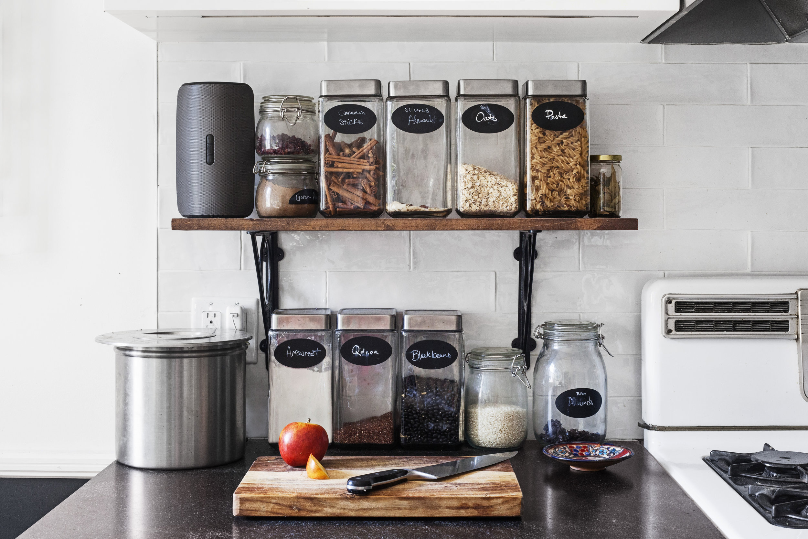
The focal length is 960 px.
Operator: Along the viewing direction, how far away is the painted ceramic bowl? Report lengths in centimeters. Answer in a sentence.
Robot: The z-distance from the camera to the painted ceramic bowl is 160 cm.
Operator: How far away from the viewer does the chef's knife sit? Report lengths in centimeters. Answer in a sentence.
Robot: The chef's knife has a depth from the camera of 148 cm.
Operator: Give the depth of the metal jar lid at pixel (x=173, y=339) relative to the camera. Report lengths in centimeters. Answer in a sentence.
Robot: The metal jar lid at pixel (x=173, y=339) is at a depth of 160 cm.
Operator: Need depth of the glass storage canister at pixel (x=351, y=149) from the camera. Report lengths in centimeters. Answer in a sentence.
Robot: In this image, the depth of the glass storage canister at pixel (x=351, y=149) is roughly 162 cm.
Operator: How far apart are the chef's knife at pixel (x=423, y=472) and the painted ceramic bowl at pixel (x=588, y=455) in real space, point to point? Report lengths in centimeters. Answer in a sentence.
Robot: The actual distance between the chef's knife at pixel (x=423, y=472) and the painted ceramic bowl at pixel (x=588, y=455) is close to 31 cm.
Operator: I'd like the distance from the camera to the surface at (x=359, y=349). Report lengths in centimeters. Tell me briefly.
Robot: The surface at (x=359, y=349) is at a depth of 167 cm.
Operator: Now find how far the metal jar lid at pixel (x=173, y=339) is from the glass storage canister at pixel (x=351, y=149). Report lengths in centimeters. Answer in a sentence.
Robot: In the real scene, the glass storage canister at pixel (x=351, y=149) and the metal jar lid at pixel (x=173, y=339) are separated by 44 cm, point to point.
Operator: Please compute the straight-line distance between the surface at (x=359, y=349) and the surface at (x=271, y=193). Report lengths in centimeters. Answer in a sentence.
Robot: As the crow flies, the surface at (x=359, y=349) to the surface at (x=271, y=193) is 31 cm.
